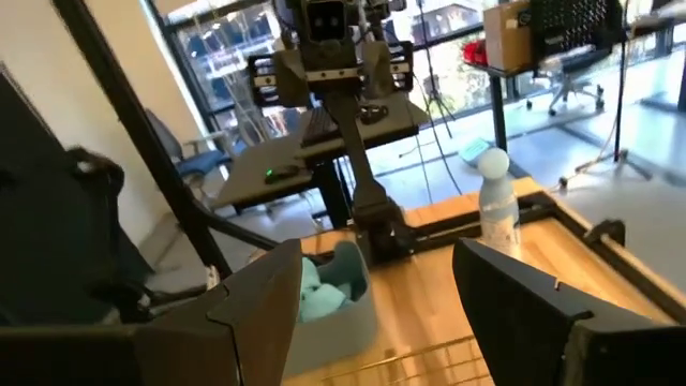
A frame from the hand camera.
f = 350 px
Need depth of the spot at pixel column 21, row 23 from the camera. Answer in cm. 231.1 centimetres
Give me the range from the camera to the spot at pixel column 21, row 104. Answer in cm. 209.3 centimetres
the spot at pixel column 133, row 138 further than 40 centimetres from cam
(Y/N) Y
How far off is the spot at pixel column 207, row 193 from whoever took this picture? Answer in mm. 3207 millimetres
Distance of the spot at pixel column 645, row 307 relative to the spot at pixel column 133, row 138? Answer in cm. 86.9 centimetres
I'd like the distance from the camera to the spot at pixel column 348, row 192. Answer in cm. 124.1 centimetres
